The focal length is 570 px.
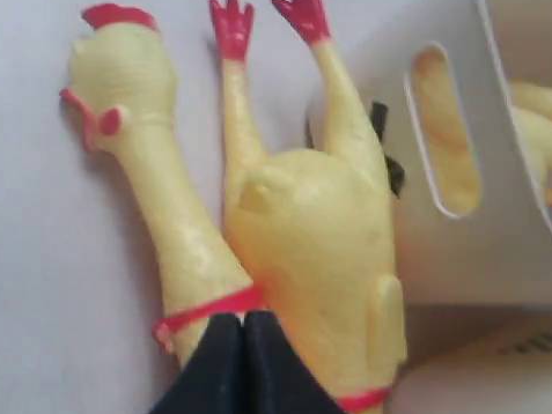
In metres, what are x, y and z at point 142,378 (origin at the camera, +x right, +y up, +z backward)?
(-0.066, -0.085, -0.281)

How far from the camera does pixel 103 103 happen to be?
27.1 cm

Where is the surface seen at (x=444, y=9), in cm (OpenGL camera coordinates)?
(7.7, 9.0, -26.8)

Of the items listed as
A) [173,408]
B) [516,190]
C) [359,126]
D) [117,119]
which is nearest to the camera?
[173,408]

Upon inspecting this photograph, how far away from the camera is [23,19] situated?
0.945 ft

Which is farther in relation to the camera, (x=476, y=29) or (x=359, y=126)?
(x=359, y=126)

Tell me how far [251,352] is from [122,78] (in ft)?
0.67

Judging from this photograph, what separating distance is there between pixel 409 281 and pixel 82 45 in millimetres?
211

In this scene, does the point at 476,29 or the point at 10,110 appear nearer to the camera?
the point at 476,29

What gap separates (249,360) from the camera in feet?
0.31

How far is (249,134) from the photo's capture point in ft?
1.07

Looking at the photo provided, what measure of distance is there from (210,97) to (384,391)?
189 mm

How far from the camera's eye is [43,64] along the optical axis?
0.944ft

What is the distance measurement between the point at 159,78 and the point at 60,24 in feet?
0.23

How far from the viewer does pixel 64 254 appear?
0.27 meters

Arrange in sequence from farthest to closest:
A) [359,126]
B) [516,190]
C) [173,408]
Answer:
[359,126], [516,190], [173,408]

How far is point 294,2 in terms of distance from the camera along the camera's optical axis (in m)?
0.32

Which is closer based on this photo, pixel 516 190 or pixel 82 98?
pixel 516 190

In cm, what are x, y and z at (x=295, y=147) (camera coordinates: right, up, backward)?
(1.3, 3.9, -36.9)

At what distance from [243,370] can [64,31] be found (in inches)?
10.21

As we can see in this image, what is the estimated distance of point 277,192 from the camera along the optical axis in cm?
25.7

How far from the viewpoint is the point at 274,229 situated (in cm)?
25.7

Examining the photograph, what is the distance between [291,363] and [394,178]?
22.1 centimetres
